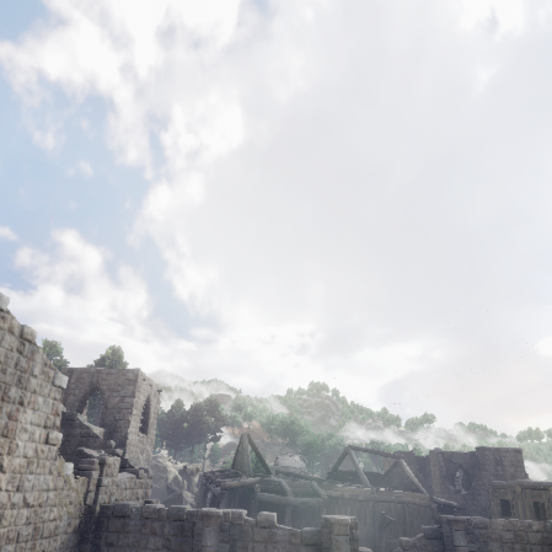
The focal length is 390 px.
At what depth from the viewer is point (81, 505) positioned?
13.8 metres

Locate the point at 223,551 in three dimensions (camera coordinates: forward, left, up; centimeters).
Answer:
(1311, 191, -994)

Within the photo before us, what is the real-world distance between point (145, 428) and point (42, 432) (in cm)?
1928

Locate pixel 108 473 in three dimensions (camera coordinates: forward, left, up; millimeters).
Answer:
(15257, 6939, -8271)

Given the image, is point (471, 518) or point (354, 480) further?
point (354, 480)

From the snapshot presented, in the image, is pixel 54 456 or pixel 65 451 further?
pixel 65 451

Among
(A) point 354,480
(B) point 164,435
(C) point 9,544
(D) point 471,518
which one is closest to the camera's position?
(C) point 9,544

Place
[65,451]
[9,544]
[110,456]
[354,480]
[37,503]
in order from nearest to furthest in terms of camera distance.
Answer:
[9,544] → [37,503] → [110,456] → [65,451] → [354,480]

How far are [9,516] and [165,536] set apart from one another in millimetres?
5601

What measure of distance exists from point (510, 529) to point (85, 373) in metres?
27.6

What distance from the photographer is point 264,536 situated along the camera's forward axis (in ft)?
44.2

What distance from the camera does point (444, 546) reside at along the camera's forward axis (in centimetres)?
1670

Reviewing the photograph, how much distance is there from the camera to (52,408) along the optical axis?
502 inches

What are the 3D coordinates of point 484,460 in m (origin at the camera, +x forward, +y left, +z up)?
(34.83, -18.80, -16.90)

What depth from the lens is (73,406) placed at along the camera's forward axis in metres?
27.1

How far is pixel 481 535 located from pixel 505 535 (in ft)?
3.39

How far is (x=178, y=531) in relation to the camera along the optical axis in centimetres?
1380

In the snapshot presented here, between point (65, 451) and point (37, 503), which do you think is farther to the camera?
point (65, 451)

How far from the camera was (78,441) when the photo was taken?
2056 centimetres

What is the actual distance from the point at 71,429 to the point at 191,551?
37.2ft

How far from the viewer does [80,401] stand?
27251 mm

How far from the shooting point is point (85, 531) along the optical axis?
45.4ft

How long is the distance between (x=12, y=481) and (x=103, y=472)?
4618mm
